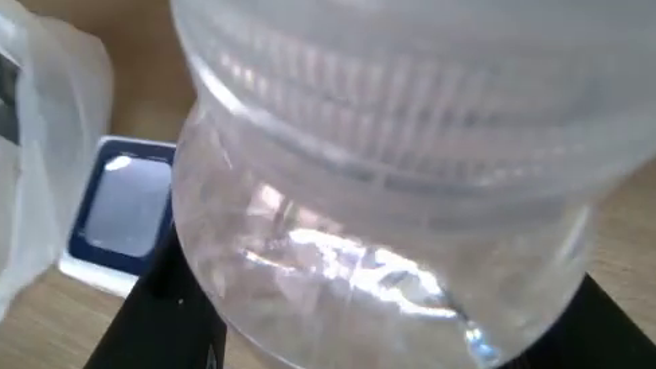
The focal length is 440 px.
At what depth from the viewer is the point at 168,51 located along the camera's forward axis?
1.476ft

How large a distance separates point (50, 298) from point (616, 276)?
41.7 cm

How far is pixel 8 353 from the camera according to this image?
34.9cm

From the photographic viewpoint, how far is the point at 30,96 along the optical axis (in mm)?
329

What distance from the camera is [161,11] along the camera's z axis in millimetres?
479

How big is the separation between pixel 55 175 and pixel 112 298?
10.6 cm

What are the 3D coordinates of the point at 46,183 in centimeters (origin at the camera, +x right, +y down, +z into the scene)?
(-21.5, -0.1, 32.4)

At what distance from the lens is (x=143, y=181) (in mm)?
294

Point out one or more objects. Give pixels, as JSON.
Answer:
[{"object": "bottle", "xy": [385, 216]}]

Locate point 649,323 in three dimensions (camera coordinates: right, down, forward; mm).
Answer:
(182, 79, 257)

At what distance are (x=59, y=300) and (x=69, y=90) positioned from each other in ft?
0.576

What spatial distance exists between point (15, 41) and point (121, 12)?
181 millimetres

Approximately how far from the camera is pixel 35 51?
0.342m

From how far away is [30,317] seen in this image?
0.356 metres

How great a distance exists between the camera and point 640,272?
26.7cm
